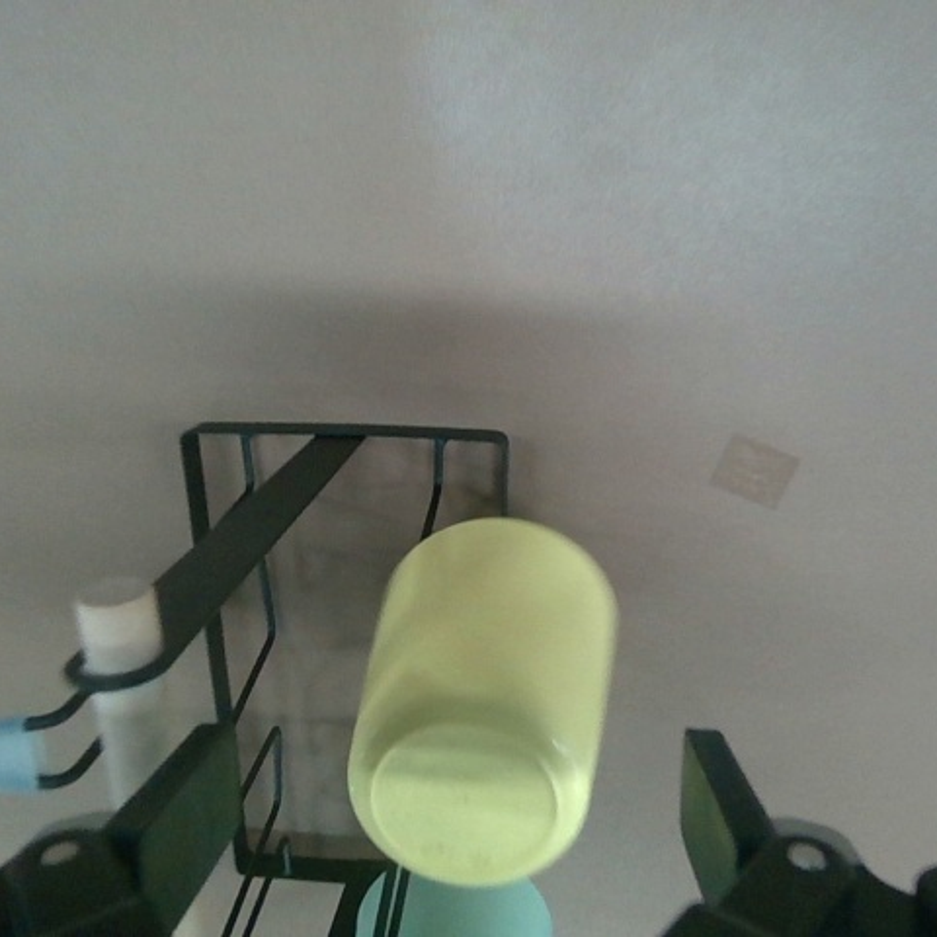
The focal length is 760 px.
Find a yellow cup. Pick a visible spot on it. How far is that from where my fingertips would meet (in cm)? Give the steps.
Where the fingertips would meet: at (468, 746), depth: about 16.4 cm
Yellow cup: at (479, 709), depth: about 17.7 cm
Forward = object depth - fingertip depth = 17.7 - 16.4 = 1.3 cm
Right of the fingertips: about 0.2 cm
Down from the fingertips: about -0.4 cm
Distance = sqrt(forward^2 + right^2 + down^2) = sqrt(1.3^2 + 0.2^2 + (-0.4)^2) = 1.4 cm
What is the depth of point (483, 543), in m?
0.231
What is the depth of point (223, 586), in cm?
19.8
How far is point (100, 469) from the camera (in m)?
0.319
